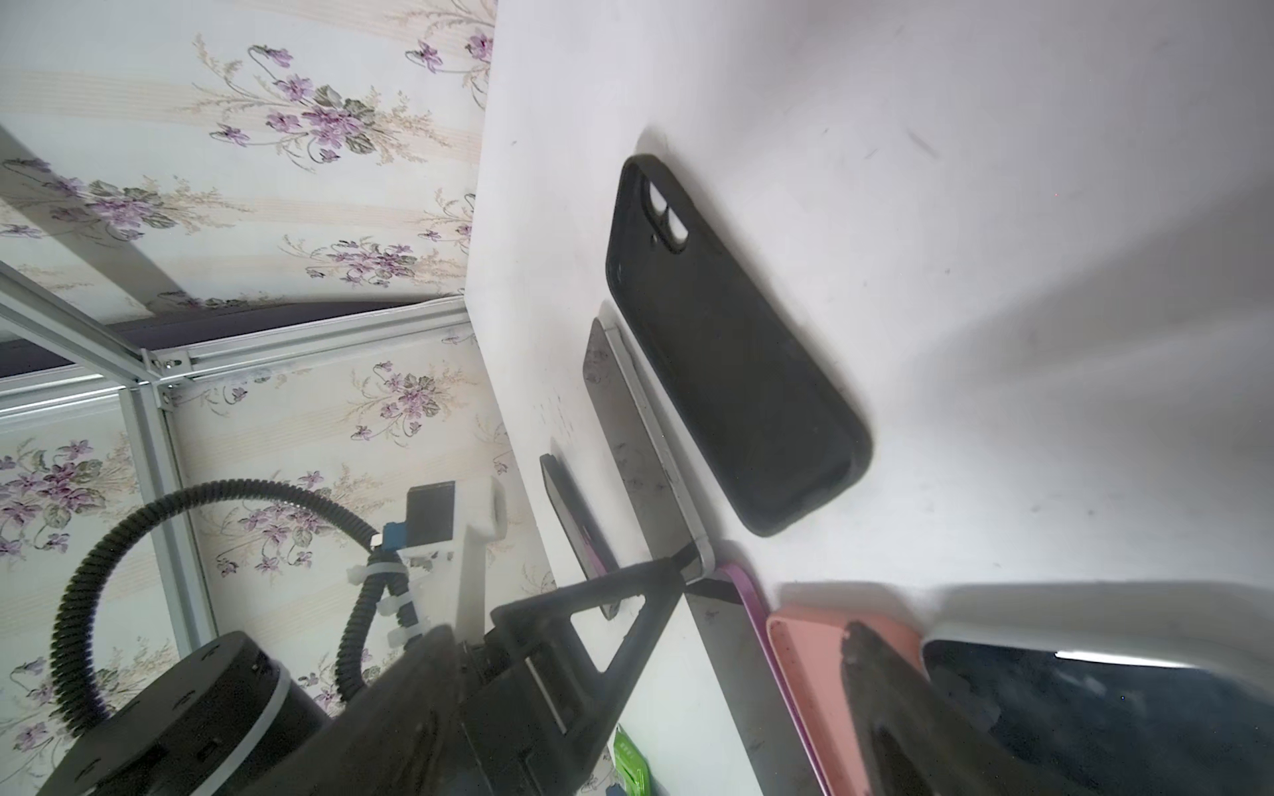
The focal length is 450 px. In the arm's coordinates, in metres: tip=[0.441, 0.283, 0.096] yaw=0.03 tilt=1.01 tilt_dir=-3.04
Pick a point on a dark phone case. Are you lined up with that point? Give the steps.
Dark phone case: pixel (780, 435)
Where the gripper would land if lowered vertically: (893, 491)
Offset right in the picture ≈ -0.040 m
Offset up in the picture ≈ -0.002 m
Picture right, in the arm's axes = (cos(yaw), sin(yaw)) = (cos(0.03), sin(0.03)) = (1.000, 0.030)
Picture up, in the arm's axes = (-sin(yaw), cos(yaw)) = (-0.030, 1.000)
Move = offset right * picture right + offset up * picture up = -0.040 * (1.000, 0.030) + (-0.002) * (-0.030, 1.000) = (-0.040, -0.003) m
Goal = tip + move = (0.441, 0.283) + (-0.040, -0.003) = (0.401, 0.280) m
Length of the move = sqrt((-0.040)^2 + (-0.003)^2) = 0.040 m
Lined up (within 0.02 m)? 0.040 >= 0.02, so no
